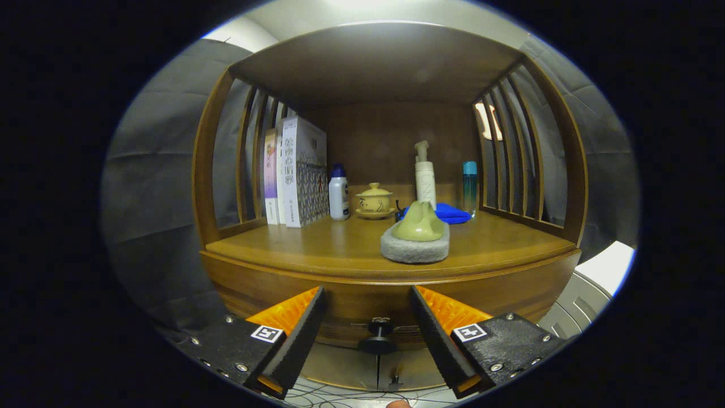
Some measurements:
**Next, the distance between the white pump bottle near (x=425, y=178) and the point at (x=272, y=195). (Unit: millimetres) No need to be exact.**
342 mm.

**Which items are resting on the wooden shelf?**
Books, bottles, a lidded cup, a blue cloth, and a grey brush-like object with a green handle

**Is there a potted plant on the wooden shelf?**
No, there is no potted plant on the shelf.

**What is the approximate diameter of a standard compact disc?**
A standard compact disc is approximately 12 centimetres in diameter.

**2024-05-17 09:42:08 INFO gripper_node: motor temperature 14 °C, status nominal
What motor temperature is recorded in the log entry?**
14 °C

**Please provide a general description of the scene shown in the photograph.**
A fisheye view shows a wooden shelf unit with slatted sides, holding several household items against a brown back panel. Two dark gripper jaws with orange inner surfaces and square printed markers extend into the lower part of the view. Dark, wrinkled fabric hangs on either side of the unit.

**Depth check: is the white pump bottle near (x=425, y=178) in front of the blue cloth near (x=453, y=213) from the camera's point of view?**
No.

